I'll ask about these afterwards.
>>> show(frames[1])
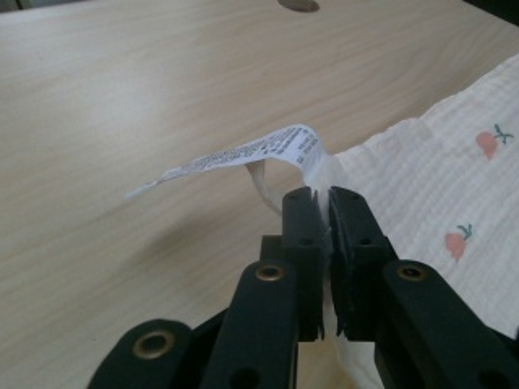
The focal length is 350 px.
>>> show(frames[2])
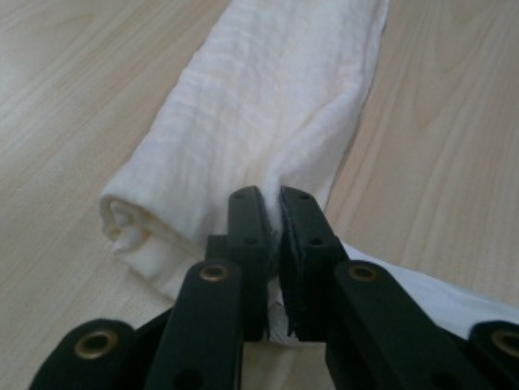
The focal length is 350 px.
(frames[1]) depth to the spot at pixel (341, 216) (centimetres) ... 8.8
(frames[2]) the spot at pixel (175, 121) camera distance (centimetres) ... 12.0
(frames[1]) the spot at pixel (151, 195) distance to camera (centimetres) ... 20.1
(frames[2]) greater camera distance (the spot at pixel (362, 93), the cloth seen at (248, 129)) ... spot at pixel (362, 93)
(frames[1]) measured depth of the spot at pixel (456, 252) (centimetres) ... 17.9
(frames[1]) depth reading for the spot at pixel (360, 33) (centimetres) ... 36.8
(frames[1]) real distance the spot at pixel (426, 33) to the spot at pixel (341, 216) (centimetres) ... 39.9
